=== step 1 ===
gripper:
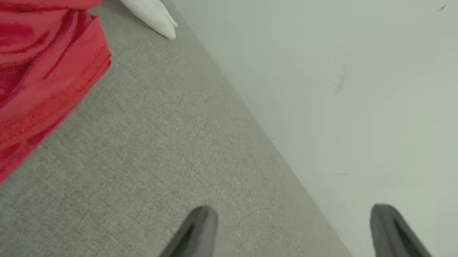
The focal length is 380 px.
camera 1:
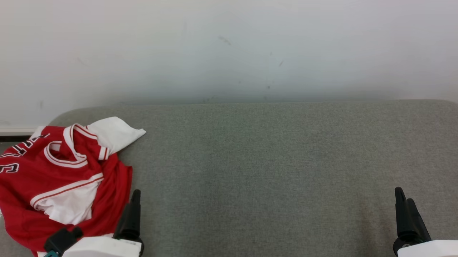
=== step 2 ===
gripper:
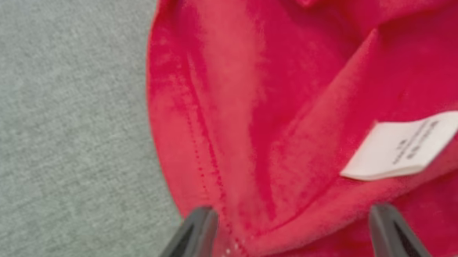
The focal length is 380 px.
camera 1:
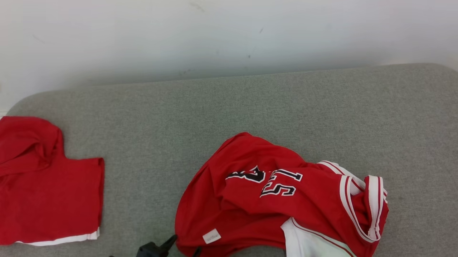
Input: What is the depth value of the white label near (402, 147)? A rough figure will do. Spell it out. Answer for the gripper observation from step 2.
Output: Ten centimetres
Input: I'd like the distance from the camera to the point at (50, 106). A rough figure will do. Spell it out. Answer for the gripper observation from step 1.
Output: Seventeen centimetres
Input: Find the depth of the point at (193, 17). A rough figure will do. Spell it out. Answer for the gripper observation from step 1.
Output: Fifty-nine centimetres
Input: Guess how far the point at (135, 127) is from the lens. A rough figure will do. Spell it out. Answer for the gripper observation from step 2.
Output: Fourteen centimetres
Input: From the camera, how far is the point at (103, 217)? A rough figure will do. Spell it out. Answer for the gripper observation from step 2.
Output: Twelve centimetres
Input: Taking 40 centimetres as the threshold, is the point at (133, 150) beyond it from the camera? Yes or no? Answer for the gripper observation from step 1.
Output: No
